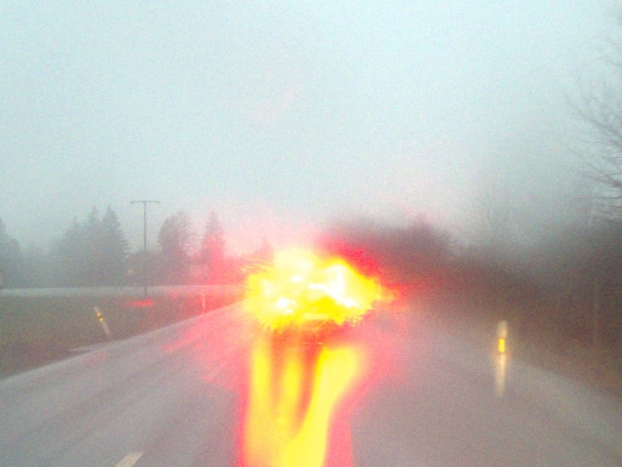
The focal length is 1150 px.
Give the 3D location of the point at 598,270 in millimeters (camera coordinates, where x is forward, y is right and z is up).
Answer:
(30585, 7729, -952)

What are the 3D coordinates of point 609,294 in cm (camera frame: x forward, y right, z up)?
(2835, 744, -144)

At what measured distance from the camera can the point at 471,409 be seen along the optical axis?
545 inches

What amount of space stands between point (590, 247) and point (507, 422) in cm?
1823

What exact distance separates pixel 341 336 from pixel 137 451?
1265 centimetres

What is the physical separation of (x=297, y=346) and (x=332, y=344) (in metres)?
0.70

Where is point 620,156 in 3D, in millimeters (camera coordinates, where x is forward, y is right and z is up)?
(32089, 8685, 2061)

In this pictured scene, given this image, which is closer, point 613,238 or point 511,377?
point 511,377

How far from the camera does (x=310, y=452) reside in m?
22.1

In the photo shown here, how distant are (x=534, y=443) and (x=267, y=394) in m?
11.1

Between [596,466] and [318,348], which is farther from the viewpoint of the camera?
[318,348]

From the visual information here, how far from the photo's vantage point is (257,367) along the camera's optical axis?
22.4 meters

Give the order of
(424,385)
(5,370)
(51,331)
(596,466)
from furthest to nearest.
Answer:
1. (51,331)
2. (5,370)
3. (424,385)
4. (596,466)

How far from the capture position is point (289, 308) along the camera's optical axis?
22.5m

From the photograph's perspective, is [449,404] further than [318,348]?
No

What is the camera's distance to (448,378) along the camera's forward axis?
19.6 meters

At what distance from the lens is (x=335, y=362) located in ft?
73.5

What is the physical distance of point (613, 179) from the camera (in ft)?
102

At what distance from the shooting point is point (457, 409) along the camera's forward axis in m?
14.1

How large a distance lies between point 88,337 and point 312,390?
44.8 ft

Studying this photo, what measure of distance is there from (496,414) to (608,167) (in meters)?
18.1

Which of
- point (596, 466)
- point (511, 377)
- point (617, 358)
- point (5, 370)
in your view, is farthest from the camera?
point (617, 358)

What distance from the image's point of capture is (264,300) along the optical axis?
22.4 metres
